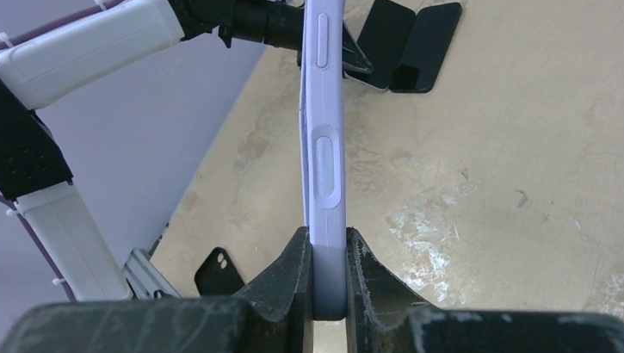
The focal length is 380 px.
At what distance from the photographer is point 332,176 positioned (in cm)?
11.9

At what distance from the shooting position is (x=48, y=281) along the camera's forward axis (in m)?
0.736

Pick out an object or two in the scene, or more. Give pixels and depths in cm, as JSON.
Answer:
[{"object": "lavender phone case", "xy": [324, 151], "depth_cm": 11.9}]

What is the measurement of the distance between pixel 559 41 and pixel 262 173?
469 millimetres

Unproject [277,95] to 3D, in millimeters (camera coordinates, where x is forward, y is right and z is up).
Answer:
(738, -66, 156)

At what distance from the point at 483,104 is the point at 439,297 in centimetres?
23.6

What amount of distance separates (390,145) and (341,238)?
1.335 feet

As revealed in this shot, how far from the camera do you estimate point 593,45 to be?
38.9cm

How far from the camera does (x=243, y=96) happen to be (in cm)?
81.9

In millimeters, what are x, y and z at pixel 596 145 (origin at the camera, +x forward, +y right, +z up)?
(346, 277, 30)

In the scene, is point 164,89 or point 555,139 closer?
point 555,139

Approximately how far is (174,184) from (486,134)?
669mm

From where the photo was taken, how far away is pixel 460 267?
1.248ft

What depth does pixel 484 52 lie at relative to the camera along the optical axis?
1.559 ft

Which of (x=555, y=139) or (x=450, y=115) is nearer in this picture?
(x=555, y=139)

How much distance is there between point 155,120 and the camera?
0.798 meters

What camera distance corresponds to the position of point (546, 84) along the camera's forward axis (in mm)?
404

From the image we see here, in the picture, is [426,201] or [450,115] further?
[450,115]
